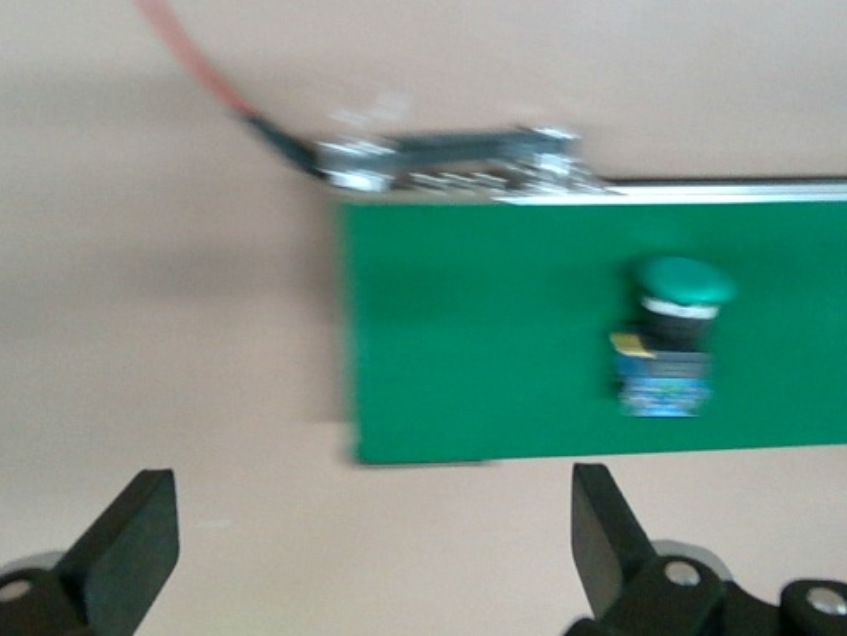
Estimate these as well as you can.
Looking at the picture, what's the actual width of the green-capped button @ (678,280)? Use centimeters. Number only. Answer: 2.3
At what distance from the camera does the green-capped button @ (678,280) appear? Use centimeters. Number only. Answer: 33.4
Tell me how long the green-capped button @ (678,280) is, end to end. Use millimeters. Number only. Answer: 49
